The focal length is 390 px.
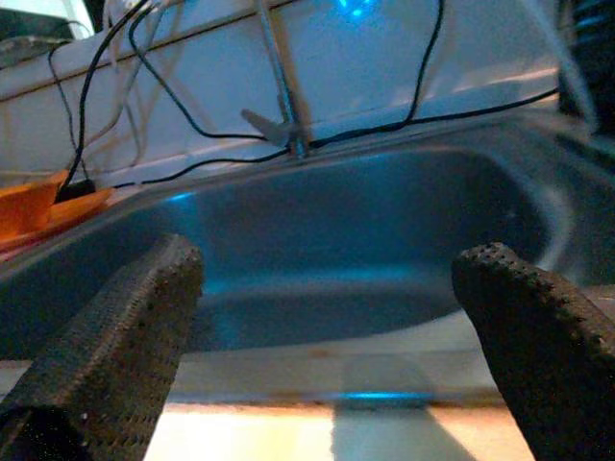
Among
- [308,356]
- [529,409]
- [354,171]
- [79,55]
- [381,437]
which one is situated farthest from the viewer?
[79,55]

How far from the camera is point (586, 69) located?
0.317 m

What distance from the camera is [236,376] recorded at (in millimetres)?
136

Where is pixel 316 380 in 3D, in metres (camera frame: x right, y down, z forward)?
(0.003, 0.050, 0.125)

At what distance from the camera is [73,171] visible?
61.4cm

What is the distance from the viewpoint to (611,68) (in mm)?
287

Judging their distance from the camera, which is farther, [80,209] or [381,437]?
[80,209]

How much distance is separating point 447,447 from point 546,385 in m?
0.041

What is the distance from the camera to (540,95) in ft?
1.490

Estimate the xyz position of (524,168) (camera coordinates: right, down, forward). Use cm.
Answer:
(15.4, -4.2, 27.4)

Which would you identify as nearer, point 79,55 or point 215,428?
point 215,428

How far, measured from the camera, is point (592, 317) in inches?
2.52

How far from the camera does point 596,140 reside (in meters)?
0.286

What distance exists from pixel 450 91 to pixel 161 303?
1.675 ft

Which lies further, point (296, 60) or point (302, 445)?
point (296, 60)

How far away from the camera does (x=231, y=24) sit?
1.682 feet

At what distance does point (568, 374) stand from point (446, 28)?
498mm

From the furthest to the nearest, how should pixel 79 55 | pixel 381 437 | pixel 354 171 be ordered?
1. pixel 79 55
2. pixel 354 171
3. pixel 381 437

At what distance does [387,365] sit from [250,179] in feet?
1.386

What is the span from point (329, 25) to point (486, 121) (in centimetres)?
23.1

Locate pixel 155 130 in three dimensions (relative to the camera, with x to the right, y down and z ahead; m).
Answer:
(-0.244, -0.156, 0.617)

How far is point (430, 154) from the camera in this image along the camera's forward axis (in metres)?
0.425

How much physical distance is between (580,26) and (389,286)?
1.070 ft
